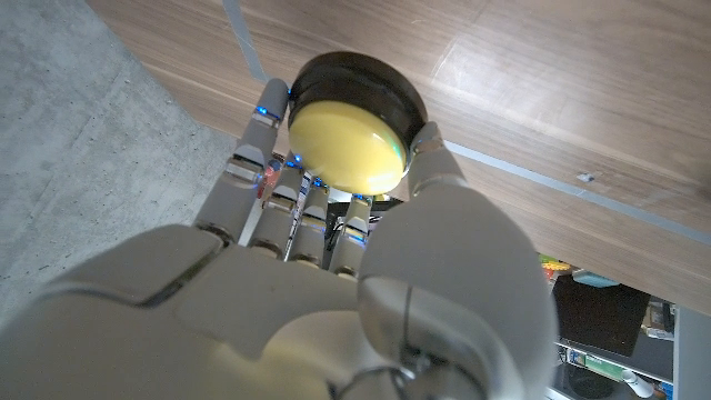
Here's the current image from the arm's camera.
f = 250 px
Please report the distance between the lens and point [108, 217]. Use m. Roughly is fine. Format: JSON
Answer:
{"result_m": 0.44}
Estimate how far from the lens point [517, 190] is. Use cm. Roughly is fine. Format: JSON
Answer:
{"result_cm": 36}
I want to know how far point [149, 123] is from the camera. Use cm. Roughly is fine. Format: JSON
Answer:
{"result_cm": 46}
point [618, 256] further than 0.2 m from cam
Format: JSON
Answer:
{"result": true}
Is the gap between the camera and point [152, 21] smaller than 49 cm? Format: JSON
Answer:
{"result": true}
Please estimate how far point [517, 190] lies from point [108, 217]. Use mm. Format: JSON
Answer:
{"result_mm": 686}
